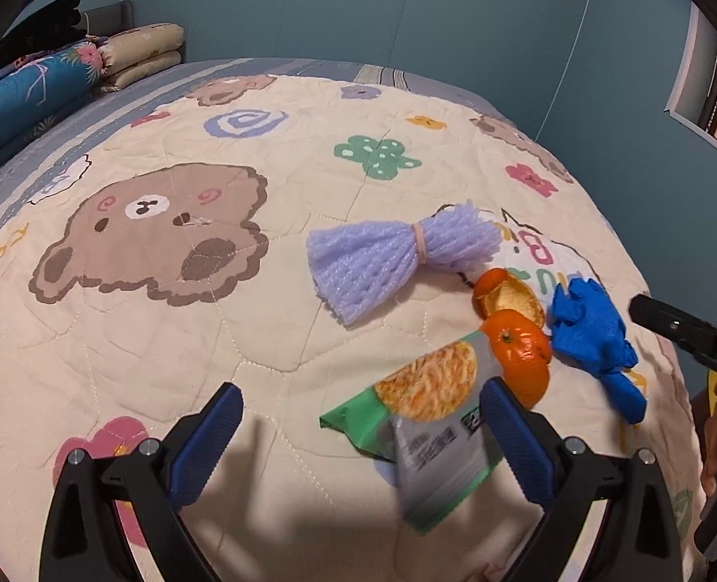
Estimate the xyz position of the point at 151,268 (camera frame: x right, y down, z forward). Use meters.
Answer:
(-0.145, -0.017, 0.173)

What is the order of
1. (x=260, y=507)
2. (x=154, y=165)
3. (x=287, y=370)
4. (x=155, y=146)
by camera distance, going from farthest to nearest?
(x=155, y=146)
(x=154, y=165)
(x=287, y=370)
(x=260, y=507)

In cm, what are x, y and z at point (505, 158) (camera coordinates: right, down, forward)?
(21.4, -19.5, 36.8)

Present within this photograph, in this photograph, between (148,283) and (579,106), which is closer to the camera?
(148,283)

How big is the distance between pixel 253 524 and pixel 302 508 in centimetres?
2.3

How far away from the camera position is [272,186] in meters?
0.248

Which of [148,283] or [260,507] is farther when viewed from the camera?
[148,283]

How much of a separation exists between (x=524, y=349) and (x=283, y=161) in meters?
0.268

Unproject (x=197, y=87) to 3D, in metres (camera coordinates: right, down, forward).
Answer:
(-0.358, -0.457, 0.479)

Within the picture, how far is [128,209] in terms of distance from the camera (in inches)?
8.11

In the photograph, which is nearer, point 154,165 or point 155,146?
point 154,165

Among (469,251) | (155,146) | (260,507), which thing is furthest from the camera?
(155,146)

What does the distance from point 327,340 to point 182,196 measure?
7.54 inches

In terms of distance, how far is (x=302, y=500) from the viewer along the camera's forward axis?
10.4cm

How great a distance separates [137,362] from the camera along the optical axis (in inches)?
5.15

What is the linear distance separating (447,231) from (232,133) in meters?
0.296

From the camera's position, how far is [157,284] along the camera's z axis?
0.166 meters

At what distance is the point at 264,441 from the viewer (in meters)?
0.121

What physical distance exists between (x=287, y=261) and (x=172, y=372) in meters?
0.103

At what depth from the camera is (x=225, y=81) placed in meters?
0.471

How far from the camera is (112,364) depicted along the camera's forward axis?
0.125 metres

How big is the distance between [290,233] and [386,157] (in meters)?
0.161

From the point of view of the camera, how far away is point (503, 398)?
9.1 centimetres
